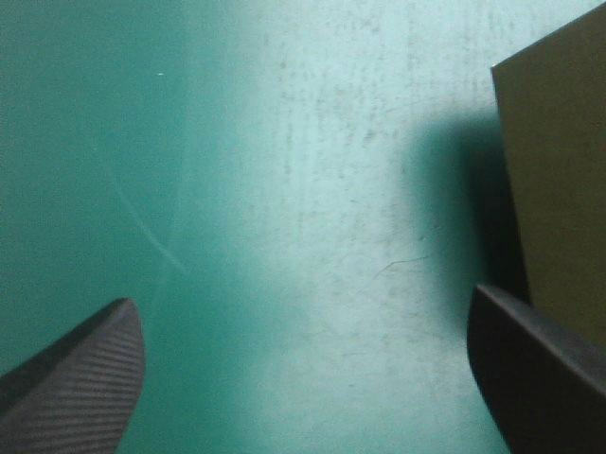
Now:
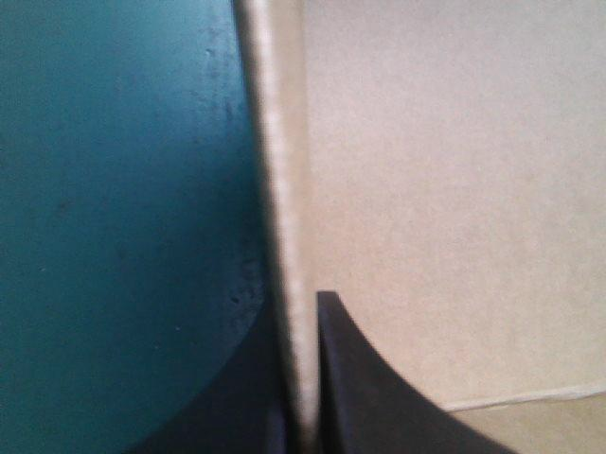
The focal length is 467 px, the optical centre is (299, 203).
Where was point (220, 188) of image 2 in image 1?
[463, 133]
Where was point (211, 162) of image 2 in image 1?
[459, 116]
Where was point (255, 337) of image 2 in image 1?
on the gripper
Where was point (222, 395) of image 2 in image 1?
on the gripper
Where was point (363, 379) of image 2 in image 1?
on the gripper
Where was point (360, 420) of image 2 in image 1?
on the gripper
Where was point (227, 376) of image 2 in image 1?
on the gripper
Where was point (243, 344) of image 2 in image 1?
on the gripper
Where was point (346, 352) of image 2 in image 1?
on the gripper
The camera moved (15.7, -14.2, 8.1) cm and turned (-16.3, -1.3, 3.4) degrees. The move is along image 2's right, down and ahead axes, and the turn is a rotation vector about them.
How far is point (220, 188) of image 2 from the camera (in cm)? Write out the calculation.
Same point in image 1: (463, 133)
Lens distortion: small
With the camera's turn undone = (463, 133) rotated by (16.3, 1.3, -3.4) degrees = (482, -26)
Shift in x = 482 - 220 = 262 px
Pixels from centre = 482 - 299 = 183 px
Depth = (focal length * move right - pixels from centre * move ahead) / shift = (467 * 15.7 - 183 * 8.1) / 262 = (7331.9 - 1482.3) / 262 = 5849.6 / 262 = 22.3 cm
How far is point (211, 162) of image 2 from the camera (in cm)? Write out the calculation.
Same point in image 1: (459, 116)
Lens distortion: small
With the camera's turn undone = (459, 116) rotated by (16.3, 1.3, -3.4) degrees = (478, -46)
Shift in x = 478 - 211 = 267 px
Pixels from centre = 478 - 299 = 179 px
Depth = (focal length * move right - pixels from centre * move ahead) / shift = (467 * 15.7 - 179 * 8.1) / 267 = (7331.9 - 1449.9) / 267 = 5882 / 267 = 22.0 cm
